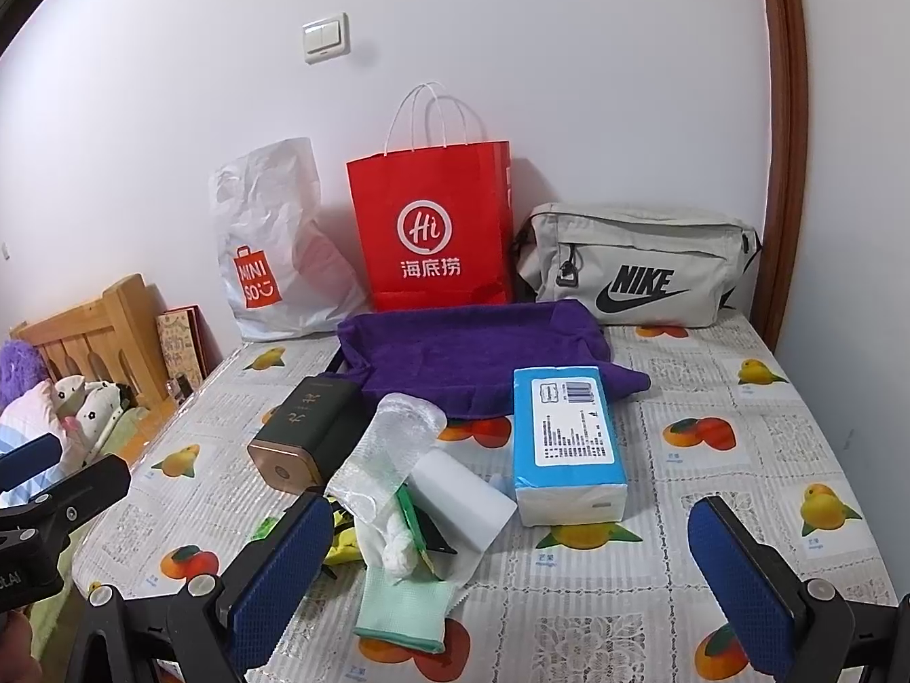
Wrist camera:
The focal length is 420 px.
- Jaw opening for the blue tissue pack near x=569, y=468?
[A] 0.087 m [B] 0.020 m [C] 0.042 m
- [A]
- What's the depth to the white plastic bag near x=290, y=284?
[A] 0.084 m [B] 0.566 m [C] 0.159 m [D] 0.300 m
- [B]
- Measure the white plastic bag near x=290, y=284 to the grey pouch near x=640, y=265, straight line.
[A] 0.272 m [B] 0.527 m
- [B]
